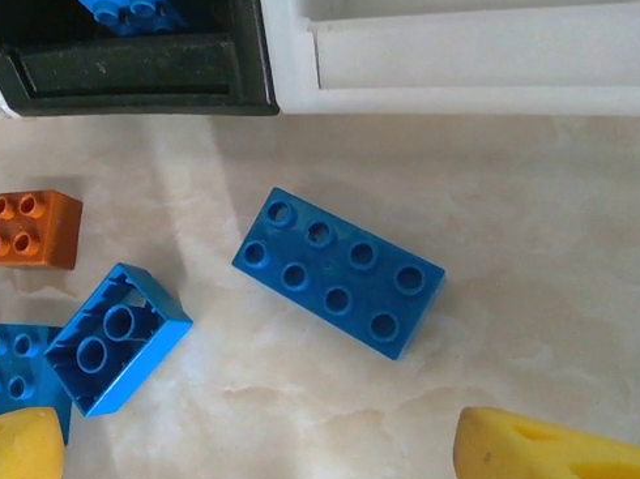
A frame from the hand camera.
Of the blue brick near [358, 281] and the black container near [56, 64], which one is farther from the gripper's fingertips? the black container
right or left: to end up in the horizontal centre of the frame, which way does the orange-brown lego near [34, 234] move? right
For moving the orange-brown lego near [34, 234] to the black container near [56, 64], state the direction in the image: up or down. up
